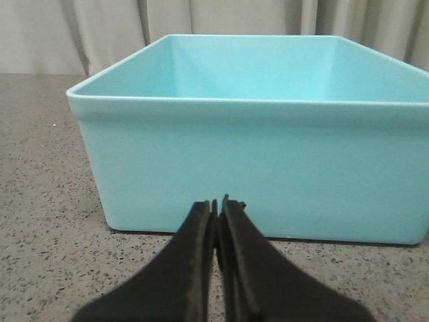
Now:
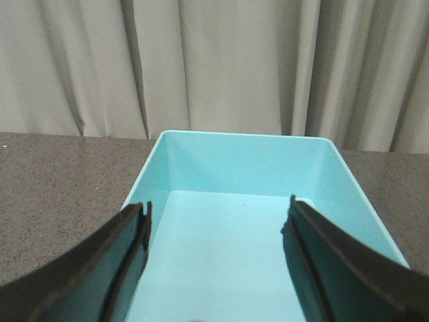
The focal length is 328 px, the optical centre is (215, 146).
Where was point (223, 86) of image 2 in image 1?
[229, 15]
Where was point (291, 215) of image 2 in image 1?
on the gripper
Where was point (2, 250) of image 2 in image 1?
[4, 139]
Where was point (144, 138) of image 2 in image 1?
hidden
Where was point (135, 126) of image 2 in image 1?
hidden
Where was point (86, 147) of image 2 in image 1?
hidden
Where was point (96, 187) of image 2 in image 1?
hidden
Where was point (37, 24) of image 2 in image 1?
out of view
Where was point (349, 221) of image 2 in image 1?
[364, 88]
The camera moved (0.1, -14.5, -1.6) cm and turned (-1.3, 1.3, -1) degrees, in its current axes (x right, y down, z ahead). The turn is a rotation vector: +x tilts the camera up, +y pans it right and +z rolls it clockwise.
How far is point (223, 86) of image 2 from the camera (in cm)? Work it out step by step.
In image 1: (229, 15)
Lens distortion: small
Without the rotation = (229, 15) rotated by (1.3, -1.3, 1) degrees = (224, 7)
Shift in y = 7 − 86 = -79 px
Pixels from centre = 7 − 146 = -139 px
Depth = (focal length × move down − pixels from centre × move ahead) ÷ shift = (328 × (-14.5) − (-139) × (-1.6)) ÷ (-79) = (-4756 − 222.4) ÷ (-79) = -4978.4 ÷ (-79) = 63.0 cm
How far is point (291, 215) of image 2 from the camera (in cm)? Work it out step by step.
In image 1: it moves with the camera, so can't triangulate
Depth ≈ 11.4 cm
